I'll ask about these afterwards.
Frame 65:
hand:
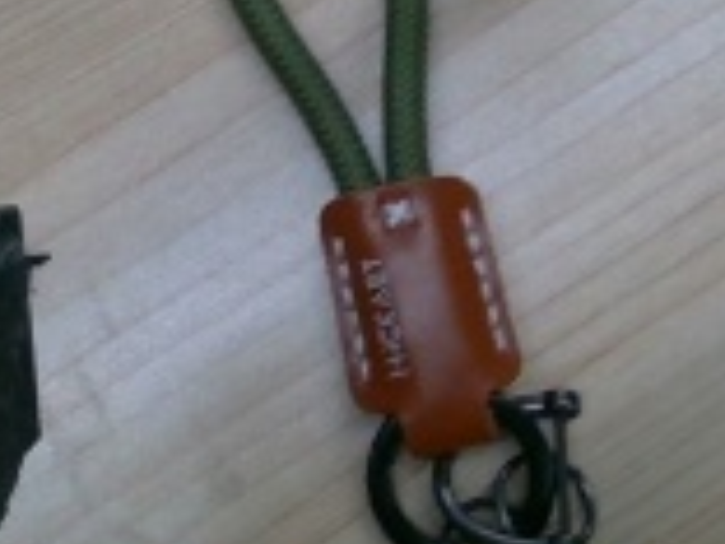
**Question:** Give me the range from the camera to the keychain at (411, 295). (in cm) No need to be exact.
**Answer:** 15 cm.

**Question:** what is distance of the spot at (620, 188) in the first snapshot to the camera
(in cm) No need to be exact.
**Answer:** 16 cm.

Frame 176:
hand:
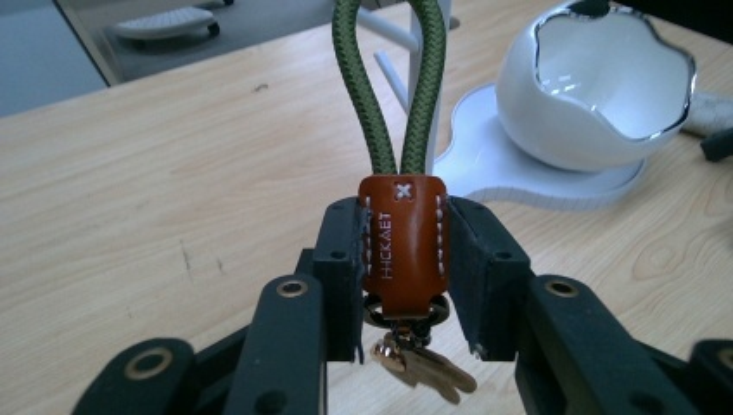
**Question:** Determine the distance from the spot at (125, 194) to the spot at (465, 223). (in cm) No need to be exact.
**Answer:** 32 cm.

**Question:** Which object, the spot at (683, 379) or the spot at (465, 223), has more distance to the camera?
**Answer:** The spot at (465, 223).

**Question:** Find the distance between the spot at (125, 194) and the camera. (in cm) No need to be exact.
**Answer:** 32 cm.

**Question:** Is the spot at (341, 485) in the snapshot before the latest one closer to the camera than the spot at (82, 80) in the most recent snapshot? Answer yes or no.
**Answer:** Yes.

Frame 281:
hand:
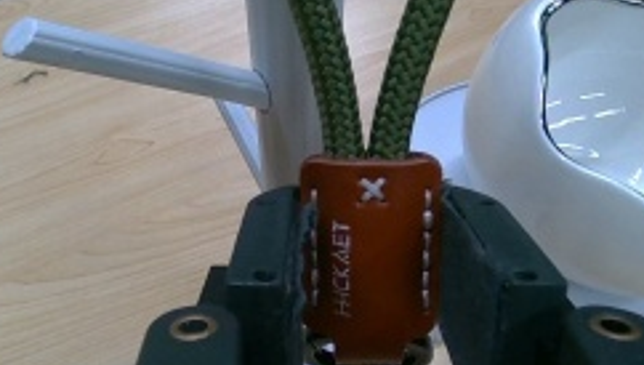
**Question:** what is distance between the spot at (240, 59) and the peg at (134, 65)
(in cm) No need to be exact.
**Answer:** 26 cm.

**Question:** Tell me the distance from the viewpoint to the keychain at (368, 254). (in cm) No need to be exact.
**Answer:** 9 cm.

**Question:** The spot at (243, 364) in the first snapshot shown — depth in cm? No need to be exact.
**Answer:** 16 cm.

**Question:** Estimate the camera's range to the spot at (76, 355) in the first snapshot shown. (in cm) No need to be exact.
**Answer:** 16 cm.

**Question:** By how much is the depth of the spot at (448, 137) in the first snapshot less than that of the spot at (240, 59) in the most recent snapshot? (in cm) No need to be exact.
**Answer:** 20 cm.

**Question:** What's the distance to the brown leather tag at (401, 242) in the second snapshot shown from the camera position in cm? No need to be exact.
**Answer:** 9 cm.

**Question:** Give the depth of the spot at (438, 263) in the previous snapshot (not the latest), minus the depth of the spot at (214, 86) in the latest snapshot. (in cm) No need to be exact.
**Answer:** -2 cm.

